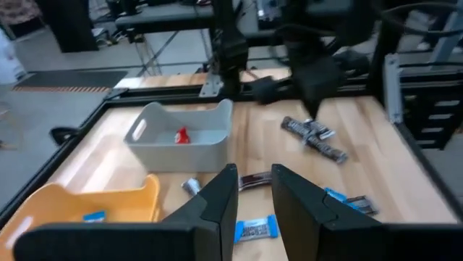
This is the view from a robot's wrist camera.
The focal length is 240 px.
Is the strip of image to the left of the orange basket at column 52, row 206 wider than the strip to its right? No
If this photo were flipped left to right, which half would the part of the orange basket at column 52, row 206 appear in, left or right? Right
